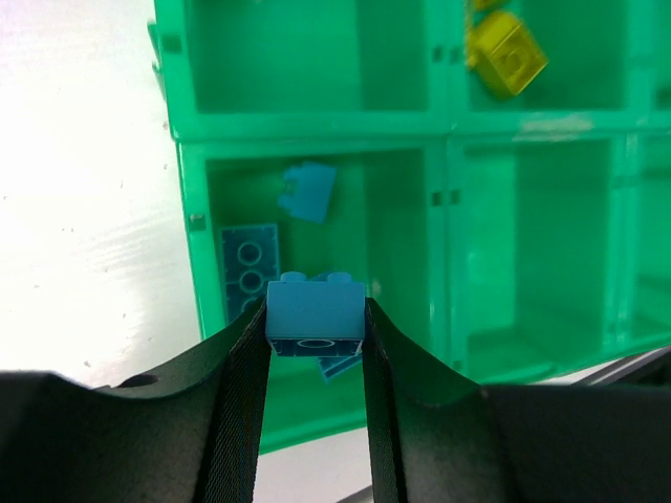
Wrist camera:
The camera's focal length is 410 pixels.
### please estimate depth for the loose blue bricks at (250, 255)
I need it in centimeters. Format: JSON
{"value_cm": 23.1}

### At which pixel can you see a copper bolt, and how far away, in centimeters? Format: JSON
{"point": null, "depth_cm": null}

